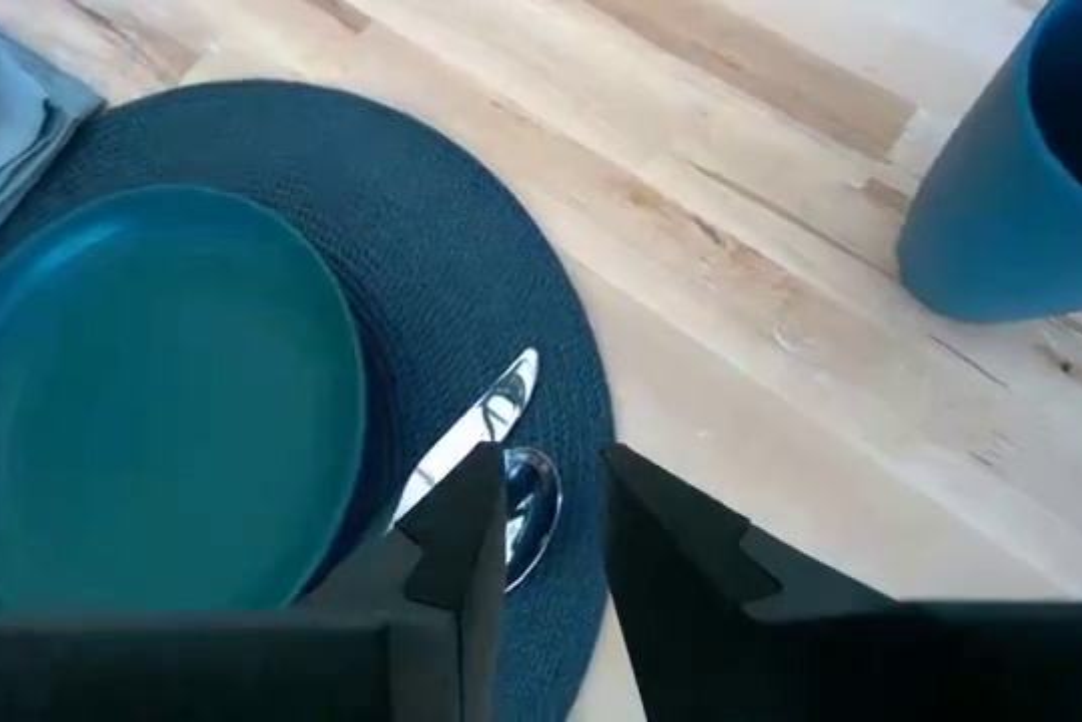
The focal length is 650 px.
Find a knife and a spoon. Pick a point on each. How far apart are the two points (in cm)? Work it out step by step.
Knife: pixel (467, 426), depth ≈ 26.0 cm
Spoon: pixel (523, 492), depth ≈ 22.4 cm
Difference in the image plane ≈ 2.8 cm
Depth difference = 26.0 - 22.4 = 3.6 cm
Distance = sqrt(difference in the image plane^2 + depth difference^2) = sqrt(2.8^2 + 3.6^2) = 4.6 cm
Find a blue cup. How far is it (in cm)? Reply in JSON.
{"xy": [1040, 171], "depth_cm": 15.2}
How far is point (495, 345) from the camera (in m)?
0.27
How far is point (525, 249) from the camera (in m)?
0.27
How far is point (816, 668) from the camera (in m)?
0.05
